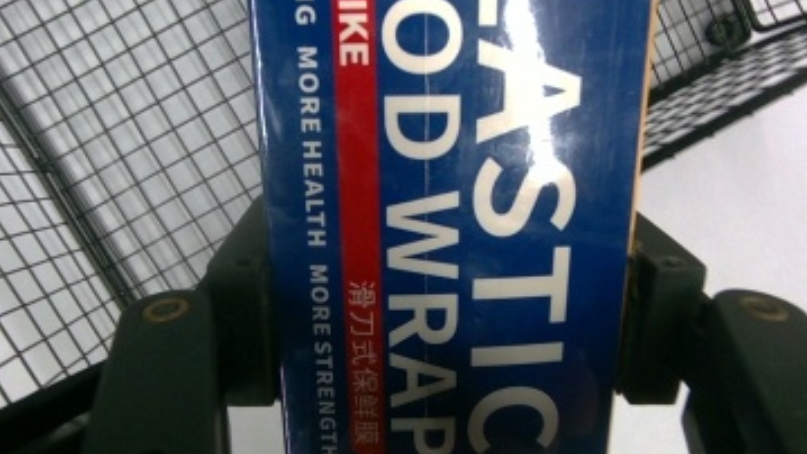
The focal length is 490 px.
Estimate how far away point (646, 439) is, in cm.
24.9
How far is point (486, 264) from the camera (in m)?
0.07
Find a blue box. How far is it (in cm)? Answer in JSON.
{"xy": [450, 46], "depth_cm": 6.4}
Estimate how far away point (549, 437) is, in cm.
8.0
